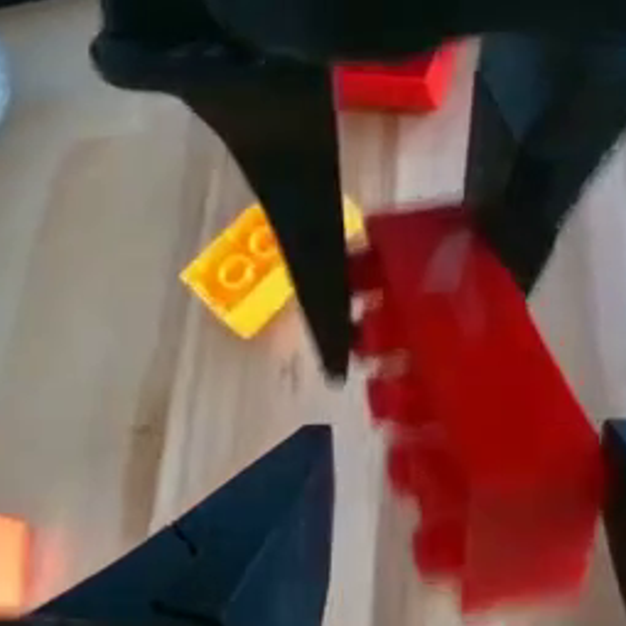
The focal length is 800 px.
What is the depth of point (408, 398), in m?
0.119
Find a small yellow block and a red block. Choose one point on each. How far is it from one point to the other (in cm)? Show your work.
Small yellow block: at (239, 278), depth ≈ 30.2 cm
Red block: at (494, 443), depth ≈ 10.7 cm
Offset across the image ≈ 8.0 cm
Depth offset = 30.2 − 10.7 = 19.5 cm
Straight-line distance = √(offset across the image² + depth offset²) = √(8.0² + 19.5²) = 21.1 cm
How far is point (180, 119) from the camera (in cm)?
37.3
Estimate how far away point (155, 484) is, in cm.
29.7
